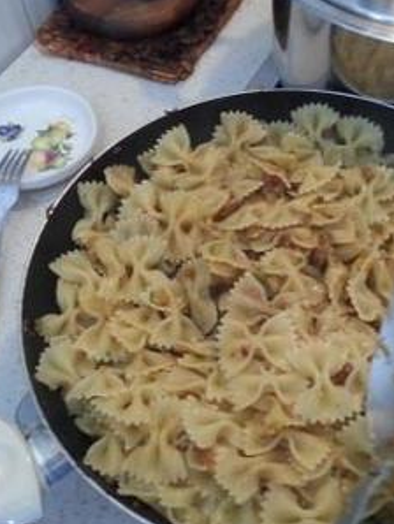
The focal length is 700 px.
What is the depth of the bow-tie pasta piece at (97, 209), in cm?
60.4
